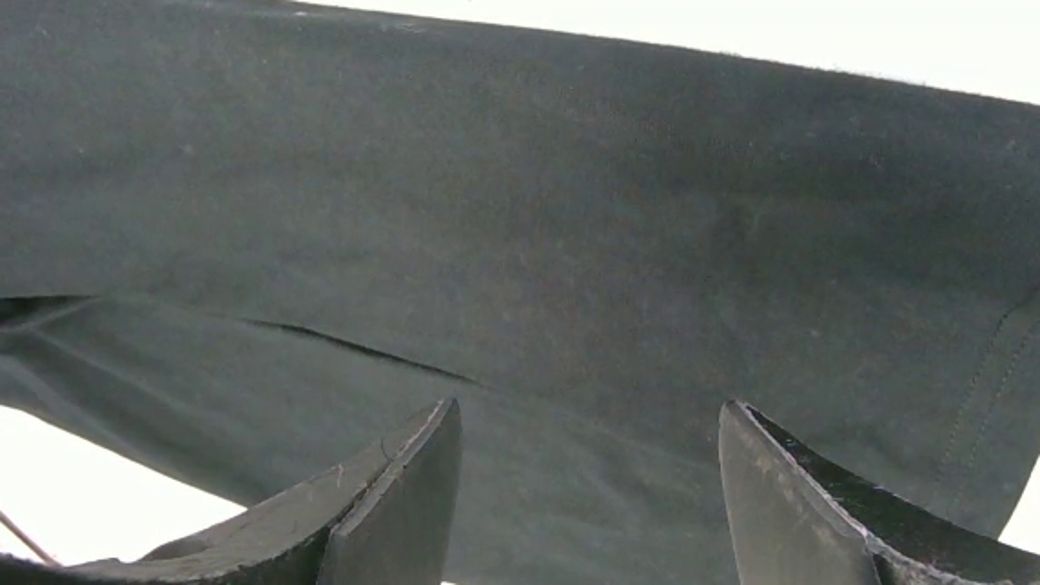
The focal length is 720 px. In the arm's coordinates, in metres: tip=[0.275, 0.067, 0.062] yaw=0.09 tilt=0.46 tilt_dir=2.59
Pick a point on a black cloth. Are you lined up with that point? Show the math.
Black cloth: pixel (293, 224)
Where the gripper would land: (666, 288)
Gap right in the picture: about -0.124 m
Gap up in the picture: about -0.003 m
Picture right, in the arm's axes = (cos(yaw), sin(yaw)) = (cos(0.09), sin(0.09)) = (0.996, 0.090)
Picture up, in the arm's axes = (-sin(yaw), cos(yaw)) = (-0.090, 0.996)
Move = gap right * picture right + gap up * picture up = -0.124 * (0.996, 0.090) + (-0.003) * (-0.090, 0.996) = (-0.123, -0.014) m
New position = tip + move = (0.275, 0.067) + (-0.123, -0.014) = (0.152, 0.053) m
Length of the move = sqrt((-0.123)^2 + (-0.014)^2) = 0.124 m
Lined up (within 0.02 m)? 0.124 >= 0.02, so no
